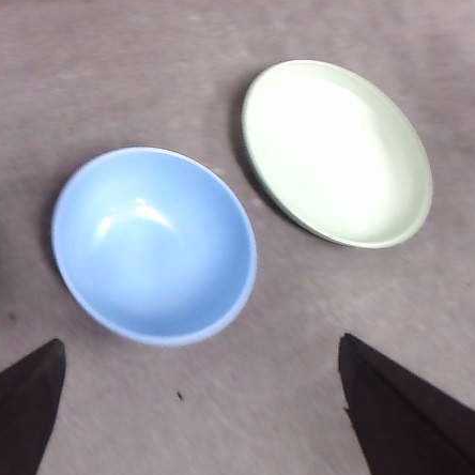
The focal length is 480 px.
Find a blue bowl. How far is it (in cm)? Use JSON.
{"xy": [154, 241], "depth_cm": 36.6}
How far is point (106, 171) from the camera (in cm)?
33.6
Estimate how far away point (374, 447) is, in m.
0.101
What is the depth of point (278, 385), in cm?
36.7
